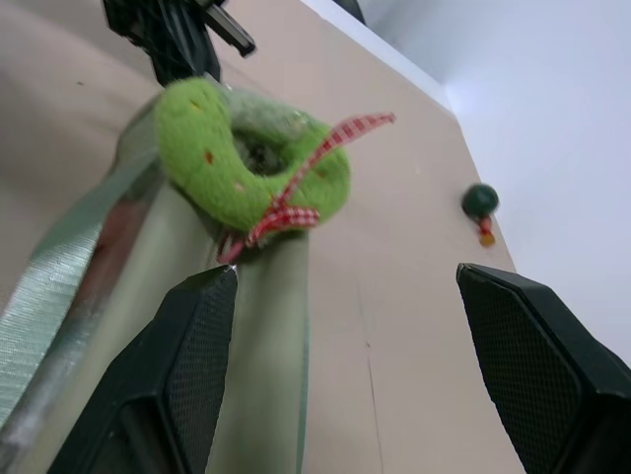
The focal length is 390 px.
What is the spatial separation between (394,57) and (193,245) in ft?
2.880

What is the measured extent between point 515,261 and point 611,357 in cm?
64.3

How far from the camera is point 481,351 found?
9.0 centimetres

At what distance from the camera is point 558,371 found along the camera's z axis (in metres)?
0.063

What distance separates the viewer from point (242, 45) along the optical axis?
0.262 m

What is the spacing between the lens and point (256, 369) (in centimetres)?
12.2

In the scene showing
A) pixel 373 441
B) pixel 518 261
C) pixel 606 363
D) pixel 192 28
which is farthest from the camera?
pixel 518 261

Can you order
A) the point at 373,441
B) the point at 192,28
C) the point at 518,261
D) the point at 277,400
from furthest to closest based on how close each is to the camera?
the point at 518,261 → the point at 373,441 → the point at 192,28 → the point at 277,400

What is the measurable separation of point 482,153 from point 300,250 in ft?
2.343

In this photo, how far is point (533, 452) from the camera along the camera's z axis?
2.73 inches

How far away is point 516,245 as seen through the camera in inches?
25.25

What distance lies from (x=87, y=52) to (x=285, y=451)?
1.214 ft

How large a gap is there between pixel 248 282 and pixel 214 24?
6.92 inches

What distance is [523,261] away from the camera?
2.056ft

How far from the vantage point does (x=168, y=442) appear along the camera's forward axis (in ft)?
0.199

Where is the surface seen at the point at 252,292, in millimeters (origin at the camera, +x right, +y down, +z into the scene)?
(-21, 21, 145)

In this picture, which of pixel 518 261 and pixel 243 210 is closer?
pixel 243 210

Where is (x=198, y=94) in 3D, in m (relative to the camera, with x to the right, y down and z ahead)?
(-0.040, -0.050, 0.137)

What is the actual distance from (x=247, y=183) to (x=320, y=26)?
0.674m

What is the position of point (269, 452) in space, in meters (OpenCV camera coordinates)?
(-0.011, 0.060, 0.108)

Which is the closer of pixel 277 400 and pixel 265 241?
pixel 277 400

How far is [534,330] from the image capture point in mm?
68

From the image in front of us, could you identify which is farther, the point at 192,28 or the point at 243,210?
the point at 192,28
